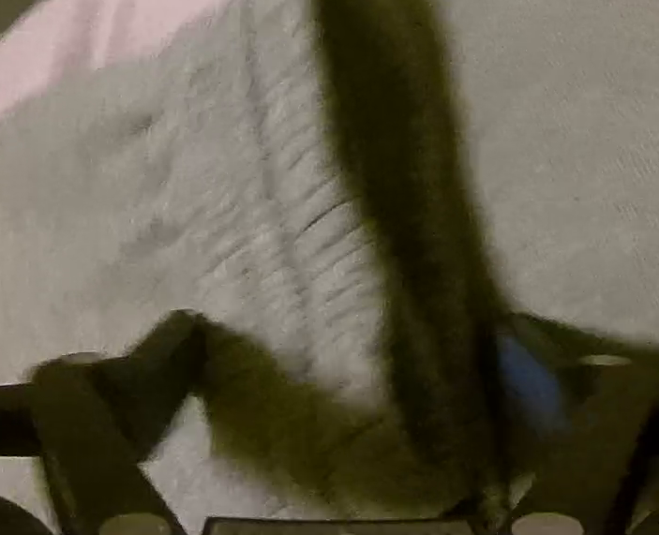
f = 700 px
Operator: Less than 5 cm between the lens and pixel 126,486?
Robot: No
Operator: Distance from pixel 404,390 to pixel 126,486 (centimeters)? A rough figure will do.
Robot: 7 cm
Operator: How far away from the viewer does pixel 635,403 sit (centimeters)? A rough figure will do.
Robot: 8 cm
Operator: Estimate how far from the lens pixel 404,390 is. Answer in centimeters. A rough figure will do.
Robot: 13 cm
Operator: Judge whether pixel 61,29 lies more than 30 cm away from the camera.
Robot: Yes
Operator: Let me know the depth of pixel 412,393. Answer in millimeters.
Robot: 127 mm
